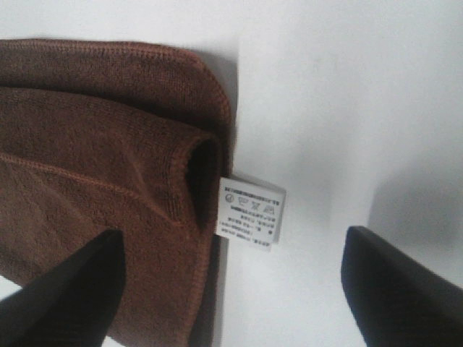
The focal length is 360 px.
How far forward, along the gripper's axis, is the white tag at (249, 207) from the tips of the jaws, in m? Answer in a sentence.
The approach-axis offset between the TCP and the white tag at (249, 207) is 0.022 m.
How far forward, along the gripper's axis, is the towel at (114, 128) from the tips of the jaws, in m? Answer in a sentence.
The approach-axis offset between the TCP and the towel at (114, 128) is 0.039 m.
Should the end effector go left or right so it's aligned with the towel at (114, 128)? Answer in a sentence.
The side of the gripper that the towel at (114, 128) is on is the left.
